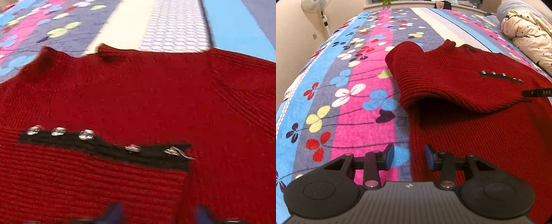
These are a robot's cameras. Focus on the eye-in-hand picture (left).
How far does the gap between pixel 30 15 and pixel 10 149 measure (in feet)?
2.109

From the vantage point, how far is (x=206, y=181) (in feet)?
0.574

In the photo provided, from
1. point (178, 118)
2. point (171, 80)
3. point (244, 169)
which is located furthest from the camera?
point (171, 80)

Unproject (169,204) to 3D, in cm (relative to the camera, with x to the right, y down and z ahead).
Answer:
(2.1, 6.2, 15.8)

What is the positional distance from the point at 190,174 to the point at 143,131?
64 millimetres

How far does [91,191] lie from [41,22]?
57.4cm

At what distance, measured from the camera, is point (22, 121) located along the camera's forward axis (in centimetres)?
26.5

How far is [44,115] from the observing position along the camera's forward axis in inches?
10.58

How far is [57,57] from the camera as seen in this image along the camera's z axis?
1.127 ft

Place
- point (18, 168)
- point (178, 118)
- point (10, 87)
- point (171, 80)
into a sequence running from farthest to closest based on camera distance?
point (10, 87) > point (171, 80) > point (178, 118) > point (18, 168)

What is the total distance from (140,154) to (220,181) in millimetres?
65

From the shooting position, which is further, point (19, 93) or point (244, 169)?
point (19, 93)

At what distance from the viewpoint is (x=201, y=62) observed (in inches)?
11.38

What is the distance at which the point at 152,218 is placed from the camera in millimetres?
153

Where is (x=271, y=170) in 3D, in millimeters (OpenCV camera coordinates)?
(103, 43, 168)

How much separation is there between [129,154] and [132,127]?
4.5cm

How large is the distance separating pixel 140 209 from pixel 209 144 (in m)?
0.083

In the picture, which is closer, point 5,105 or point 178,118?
point 178,118

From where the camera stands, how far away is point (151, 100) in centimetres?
25.7

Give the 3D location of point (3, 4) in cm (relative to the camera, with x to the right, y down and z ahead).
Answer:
(-117.9, -98.5, 177.9)

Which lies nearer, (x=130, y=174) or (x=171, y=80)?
(x=130, y=174)

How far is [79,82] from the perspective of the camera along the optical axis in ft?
1.008

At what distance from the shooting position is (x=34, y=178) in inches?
7.48
